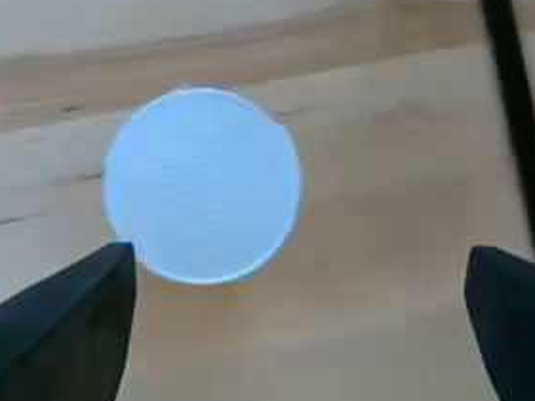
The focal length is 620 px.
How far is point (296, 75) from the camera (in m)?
0.222
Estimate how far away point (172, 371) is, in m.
0.219
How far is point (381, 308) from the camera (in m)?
0.224
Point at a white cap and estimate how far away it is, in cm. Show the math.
Location: (204, 183)
Edges: (105, 186), (301, 186)
Size in pixels = 301 − 105 = 196 px
Actual size ≈ 4.6 cm
Distance from the camera = focal length × actual size / size in pixels = 620 × 4.6 / 196 = 14.6 cm
